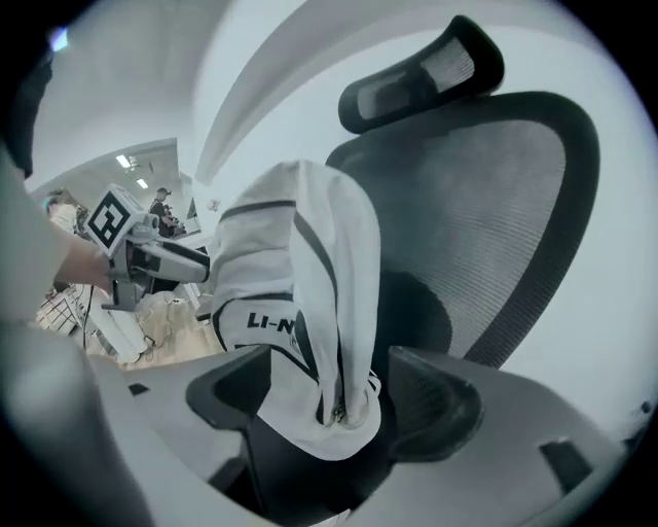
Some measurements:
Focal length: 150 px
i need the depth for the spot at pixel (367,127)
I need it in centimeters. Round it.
28

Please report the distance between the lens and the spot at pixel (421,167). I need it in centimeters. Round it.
21

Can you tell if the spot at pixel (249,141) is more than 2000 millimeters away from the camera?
No.

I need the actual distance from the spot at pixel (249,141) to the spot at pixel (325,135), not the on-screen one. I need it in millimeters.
551

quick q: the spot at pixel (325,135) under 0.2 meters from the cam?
No.

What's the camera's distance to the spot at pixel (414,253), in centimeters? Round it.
23

